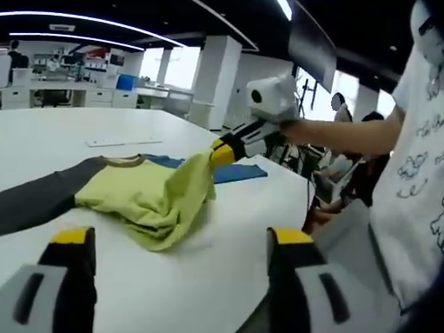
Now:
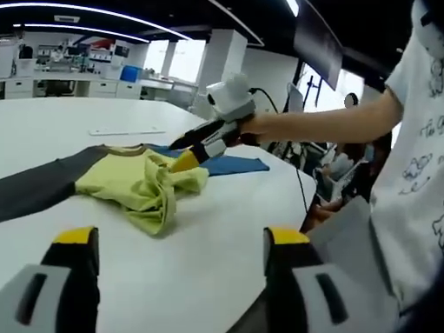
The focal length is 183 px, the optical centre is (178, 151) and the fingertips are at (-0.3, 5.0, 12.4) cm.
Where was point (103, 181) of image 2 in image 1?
[103, 193]
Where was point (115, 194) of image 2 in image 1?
[115, 206]
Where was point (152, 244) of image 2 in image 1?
[154, 258]
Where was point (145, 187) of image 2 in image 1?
[145, 198]
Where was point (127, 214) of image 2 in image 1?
[128, 226]
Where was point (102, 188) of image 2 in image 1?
[102, 201]
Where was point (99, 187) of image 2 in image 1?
[99, 200]
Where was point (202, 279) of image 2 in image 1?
[205, 289]
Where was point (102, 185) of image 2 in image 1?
[103, 198]
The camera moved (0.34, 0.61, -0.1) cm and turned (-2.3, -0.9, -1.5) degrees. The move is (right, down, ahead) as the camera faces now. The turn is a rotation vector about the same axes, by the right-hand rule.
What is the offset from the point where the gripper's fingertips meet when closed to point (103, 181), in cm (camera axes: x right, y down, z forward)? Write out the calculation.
Same point in image 1: (103, 193)
Lens distortion: small
Without the rotation = (103, 193) rotated by (2.3, 0.9, 1.5) degrees = (106, 183)
Parallax in x = 106 - 103 = 3 px, too small to triangulate
Depth ≈ 32.4 cm
Right of the camera ≈ -14.2 cm
Down from the camera ≈ 5.6 cm
Offset = (right, down, depth) - fingertips = (-14.2, 5.6, 32.4) - (-0.3, 5.0, 12.4) = (-13.9, 0.6, 20.0) cm
Would the fingertips close on that exact spot? no
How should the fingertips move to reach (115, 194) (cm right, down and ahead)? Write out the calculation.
Same point in image 1: (115, 206)
Lens distortion: small
Without the rotation = (115, 206) rotated by (2.3, 0.9, 1.5) degrees = (118, 196)
Parallax in x = 118 - 115 = 3 px, too small to triangulate
Depth ≈ 28.0 cm
Right of the camera ≈ -10.3 cm
Down from the camera ≈ 6.9 cm
Offset = (right, down, depth) - fingertips = (-10.3, 6.9, 28.0) - (-0.3, 5.0, 12.4) = (-10.0, 1.9, 15.6) cm
Would the fingertips close on that exact spot? no
